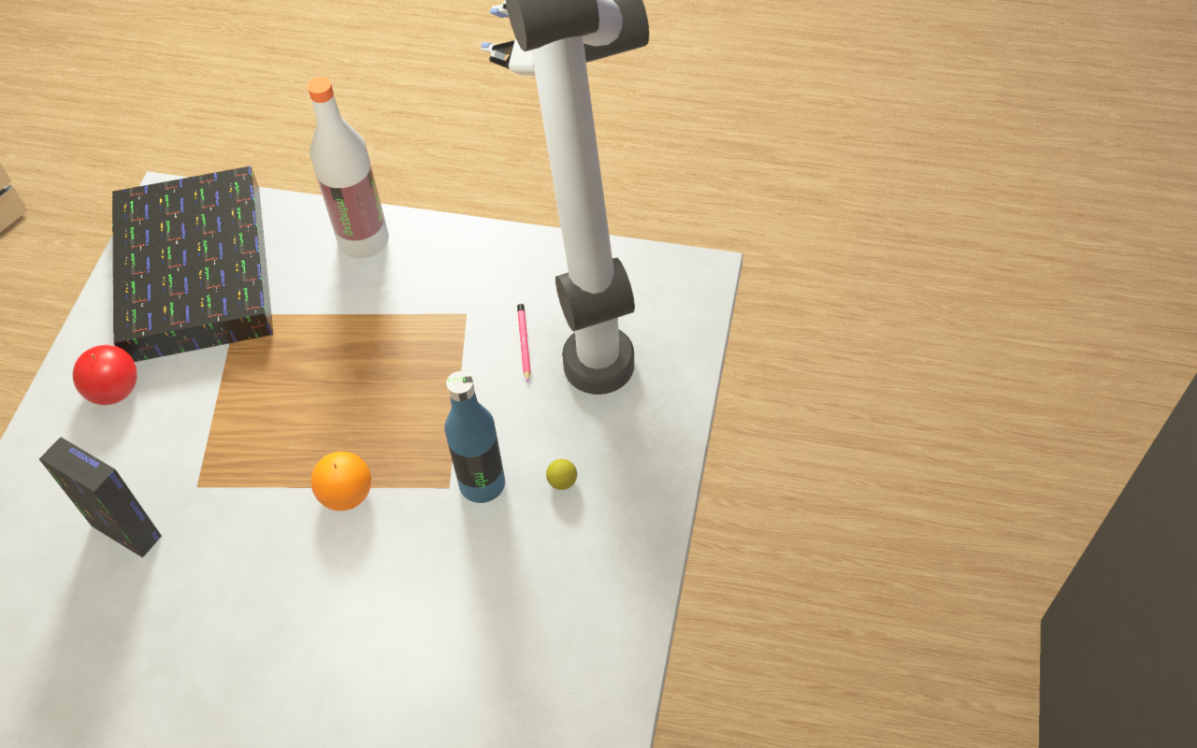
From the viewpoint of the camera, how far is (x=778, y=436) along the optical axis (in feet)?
7.898

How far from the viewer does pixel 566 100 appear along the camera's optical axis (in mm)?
1374

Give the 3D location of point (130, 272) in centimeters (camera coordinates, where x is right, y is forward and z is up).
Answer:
(-65.6, 178.2, 14.2)

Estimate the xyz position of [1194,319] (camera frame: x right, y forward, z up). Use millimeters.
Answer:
(1184, 2527, 109)

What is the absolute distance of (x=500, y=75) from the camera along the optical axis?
9.803 ft

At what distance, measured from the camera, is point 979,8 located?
120.55 inches

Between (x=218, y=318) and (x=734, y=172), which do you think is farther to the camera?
(x=734, y=172)

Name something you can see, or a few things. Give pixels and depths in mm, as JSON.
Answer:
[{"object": "bottle", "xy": [345, 178], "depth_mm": 1710}, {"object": "ball", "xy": [561, 474], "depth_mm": 1591}]

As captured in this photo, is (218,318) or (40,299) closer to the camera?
(218,318)

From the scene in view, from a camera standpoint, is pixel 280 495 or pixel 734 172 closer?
pixel 280 495

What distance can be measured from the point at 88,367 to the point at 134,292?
0.146 metres

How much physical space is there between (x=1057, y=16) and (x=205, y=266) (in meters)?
2.186

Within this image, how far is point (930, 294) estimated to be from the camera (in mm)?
2584

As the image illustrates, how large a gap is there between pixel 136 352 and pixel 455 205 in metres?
1.126

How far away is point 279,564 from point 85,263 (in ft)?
4.623

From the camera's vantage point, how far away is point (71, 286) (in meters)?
2.671

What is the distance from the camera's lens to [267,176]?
2.831 meters

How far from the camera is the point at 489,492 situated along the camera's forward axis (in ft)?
5.239
